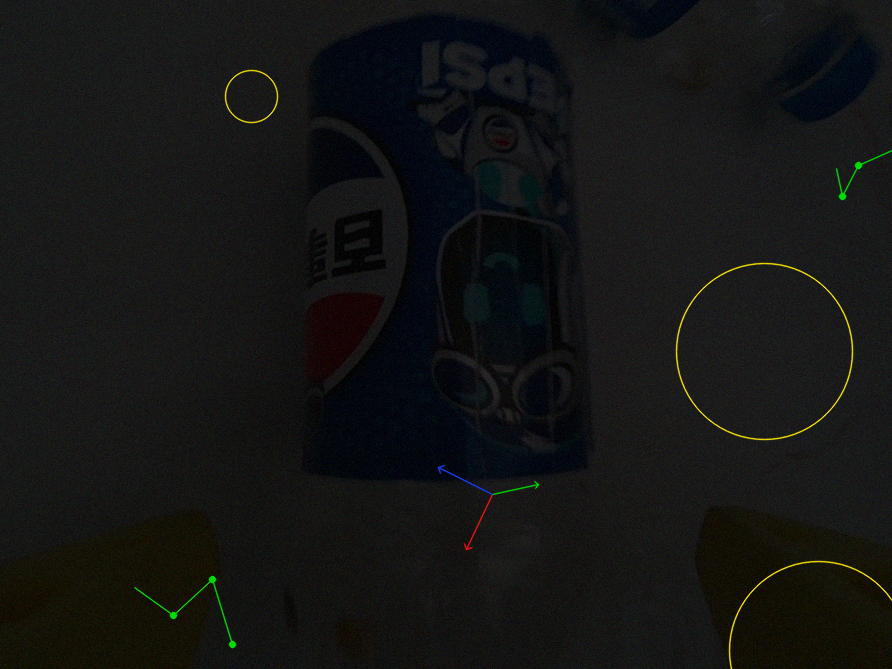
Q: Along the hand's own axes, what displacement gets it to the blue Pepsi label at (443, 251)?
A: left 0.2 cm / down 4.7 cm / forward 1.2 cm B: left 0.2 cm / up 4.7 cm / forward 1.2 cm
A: B: left 0.2 cm / up 4.7 cm / forward 1.2 cm
